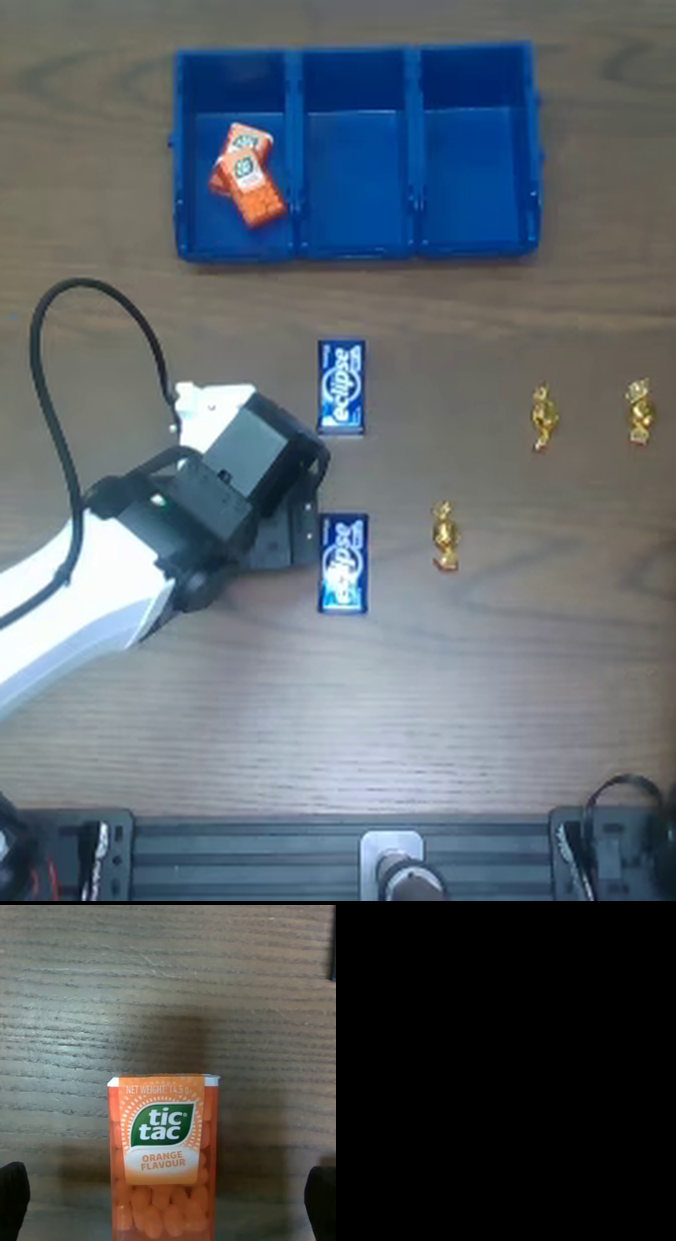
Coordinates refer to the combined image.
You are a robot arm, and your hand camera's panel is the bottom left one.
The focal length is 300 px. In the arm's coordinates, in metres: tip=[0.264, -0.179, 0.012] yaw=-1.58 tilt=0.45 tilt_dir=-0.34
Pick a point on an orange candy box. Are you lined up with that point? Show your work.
Orange candy box: at (165, 1162)
Spot straight below the gripper: (159, 1179)
Error right in the picture ≈ 0.002 m
Error up in the picture ≈ 0.005 m
Picture right, in the arm's axes = (cos(yaw), sin(yaw)) = (cos(-1.58), sin(-1.58)) = (-0.009, -1.000)
Picture up, in the arm's axes = (-sin(yaw), cos(yaw)) = (1.000, -0.009)
Move = error right × picture right + error up × picture up = 0.002 × (-0.009, -1.000) + 0.005 × (1.000, -0.009) = (0.005, -0.002) m
Goal = tip + move = (0.264, -0.179) + (0.005, -0.002) = (0.269, -0.181) m
Length of the move = √(0.005² + (-0.002)²) = 0.005 m
Lined up (within 0.02 m)? 0.005 < 0.02, so yes
